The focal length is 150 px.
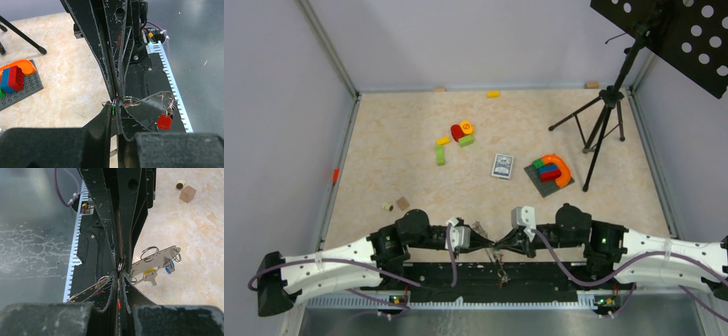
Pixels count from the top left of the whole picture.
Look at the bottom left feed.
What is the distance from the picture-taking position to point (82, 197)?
18.66 inches

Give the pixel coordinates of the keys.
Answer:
(150,276)

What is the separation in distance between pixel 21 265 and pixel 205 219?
485 mm

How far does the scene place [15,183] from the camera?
539 mm

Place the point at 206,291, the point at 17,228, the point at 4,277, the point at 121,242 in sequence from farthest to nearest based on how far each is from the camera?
the point at 17,228, the point at 4,277, the point at 206,291, the point at 121,242

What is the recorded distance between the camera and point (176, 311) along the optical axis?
32 millimetres

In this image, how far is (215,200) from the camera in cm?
42.0

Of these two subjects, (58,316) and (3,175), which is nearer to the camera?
(58,316)

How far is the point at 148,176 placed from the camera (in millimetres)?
138

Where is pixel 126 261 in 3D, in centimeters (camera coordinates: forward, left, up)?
(14.3, -1.4, -0.9)

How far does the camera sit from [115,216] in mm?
129

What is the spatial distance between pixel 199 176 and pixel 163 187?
0.427ft

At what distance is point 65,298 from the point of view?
32.7 centimetres

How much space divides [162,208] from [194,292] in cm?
24.5

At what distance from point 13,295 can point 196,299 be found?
1.283 feet

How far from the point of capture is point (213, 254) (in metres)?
0.34

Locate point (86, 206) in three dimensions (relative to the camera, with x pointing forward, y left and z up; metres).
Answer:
(0.452, 0.075, 0.134)

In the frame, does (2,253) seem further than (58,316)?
Yes
